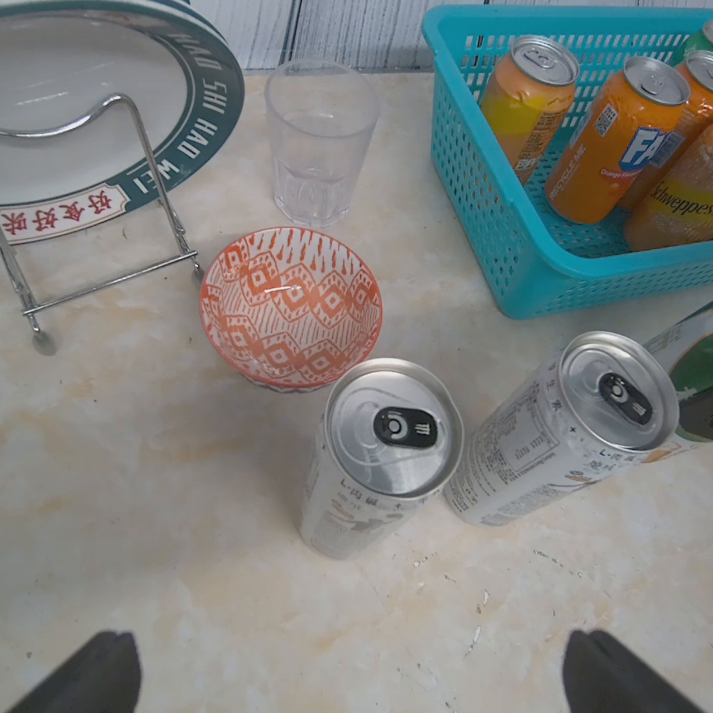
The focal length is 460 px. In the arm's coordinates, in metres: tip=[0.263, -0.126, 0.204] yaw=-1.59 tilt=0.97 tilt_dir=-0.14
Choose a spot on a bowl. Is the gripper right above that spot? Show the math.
Bowl: pixel (291, 296)
Where the gripper would land: (281, 646)
Error right in the picture ≈ -0.005 m (measured parallel to the ground, though from here the point appears right of the landing spot)
Error up in the picture ≈ 0.211 m
Picture right, in the arm's axes = (cos(yaw), sin(yaw)) = (cos(-1.59), sin(-1.59)) = (-0.019, -1.000)
Picture up, in the arm's axes = (-sin(yaw), cos(yaw)) = (1.000, -0.019)
Move = error right · picture right + error up · picture up = -0.005 · (-0.019, -1.000) + 0.211 · (1.000, -0.019) = (0.211, 0.001) m
New position = tip + move = (0.263, -0.126) + (0.211, 0.001) = (0.474, -0.125) m
Distance to move = √(0.211² + 0.001²) = 0.211 m
Lined up (within 0.02 m)? 0.211 ≥ 0.02, so no
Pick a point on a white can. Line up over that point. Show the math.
White can: pixel (587, 417)
Where the gripper would land: (281, 646)
Error right in the picture ≈ 0.111 m
Error up in the picture ≈ 0.076 m
Picture right, in the arm's axes = (cos(yaw), sin(yaw)) = (cos(-1.59), sin(-1.59)) = (-0.019, -1.000)
Picture up, in the arm's axes = (-sin(yaw), cos(yaw)) = (1.000, -0.019)
Move = error right · picture right + error up · picture up = 0.111 · (-0.019, -1.000) + 0.076 · (1.000, -0.019) = (0.074, -0.112) m
New position = tip + move = (0.263, -0.126) + (0.074, -0.112) = (0.337, -0.238) m
Distance to move = √(0.074² + (-0.112)²) = 0.134 m
Lined up to begin with (within 0.02 m)? 0.134 ≥ 0.02, so no
